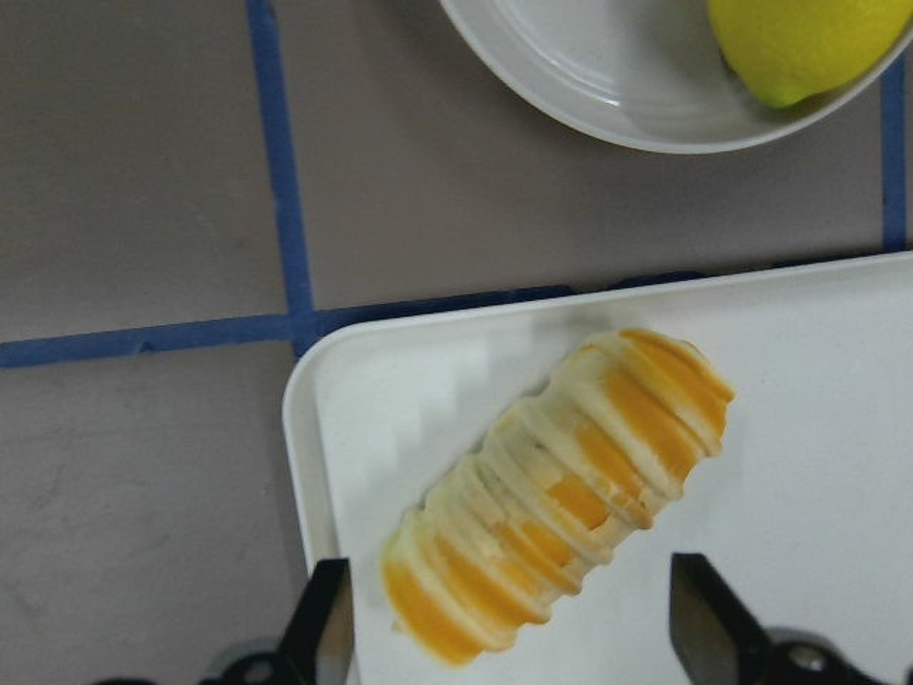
Pushed sideways the short way to the frame's border, which border does the plate at (632, 72) hit, right or left?
right
Scanning sideways across the image, starting from which edge, right or left, would the plate at (632, 72) turn up later?
left
